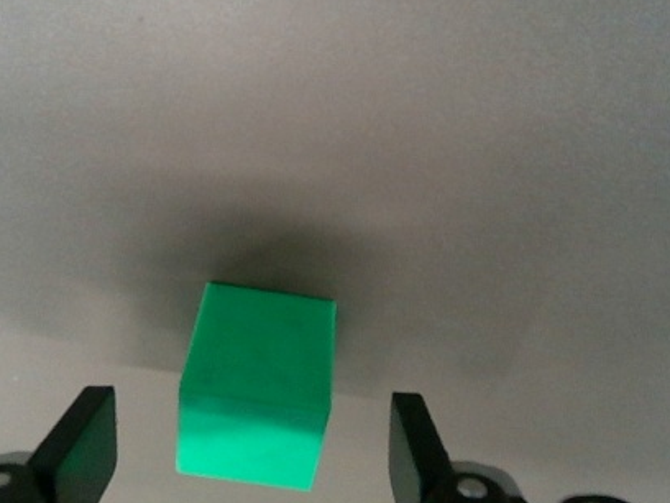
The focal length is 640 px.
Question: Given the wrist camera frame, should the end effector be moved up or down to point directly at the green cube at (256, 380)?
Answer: up

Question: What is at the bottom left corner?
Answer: A black gripper finger

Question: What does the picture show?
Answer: A green block sits on a plain greyish surface between the two black fingers of a gripper.

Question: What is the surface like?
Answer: Plain, smooth and greyish-beige

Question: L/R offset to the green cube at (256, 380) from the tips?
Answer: right: 0.003 m

